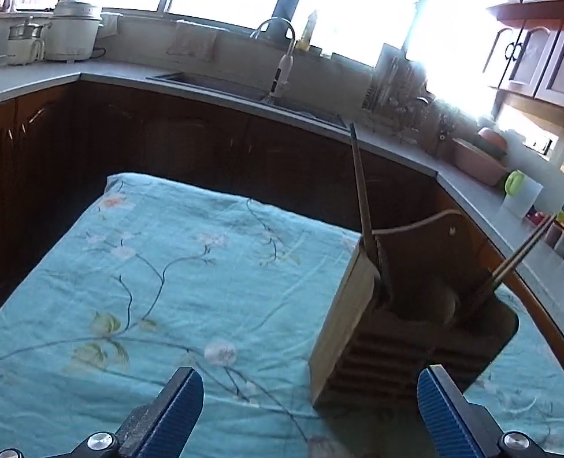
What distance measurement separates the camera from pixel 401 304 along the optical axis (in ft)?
0.896

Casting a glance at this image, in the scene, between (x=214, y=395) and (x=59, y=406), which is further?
(x=214, y=395)

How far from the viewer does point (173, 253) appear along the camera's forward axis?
414mm

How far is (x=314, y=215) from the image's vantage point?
4.398ft

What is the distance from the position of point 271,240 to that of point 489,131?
59.00 inches

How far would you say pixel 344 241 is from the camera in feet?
1.845

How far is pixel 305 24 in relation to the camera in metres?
1.502

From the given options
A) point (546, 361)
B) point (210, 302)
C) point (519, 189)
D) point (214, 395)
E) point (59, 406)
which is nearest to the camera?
point (59, 406)

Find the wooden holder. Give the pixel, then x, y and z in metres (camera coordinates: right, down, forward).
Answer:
(381, 337), at (0.071, 0.077, 0.241)

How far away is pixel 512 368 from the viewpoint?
1.315ft

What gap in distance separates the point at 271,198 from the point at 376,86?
70.3 centimetres

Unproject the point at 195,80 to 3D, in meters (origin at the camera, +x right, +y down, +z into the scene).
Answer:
(-0.383, -0.660, 1.449)

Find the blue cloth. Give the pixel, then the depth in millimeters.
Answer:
(140, 302), 326 millimeters

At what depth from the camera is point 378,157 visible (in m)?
1.236

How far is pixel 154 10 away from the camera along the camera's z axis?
1.616 meters

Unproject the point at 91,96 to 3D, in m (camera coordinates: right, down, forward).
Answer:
(-0.721, -0.520, 1.149)

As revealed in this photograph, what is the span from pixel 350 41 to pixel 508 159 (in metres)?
1.025

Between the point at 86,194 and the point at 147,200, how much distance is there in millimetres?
1022

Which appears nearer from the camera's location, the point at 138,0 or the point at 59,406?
the point at 59,406
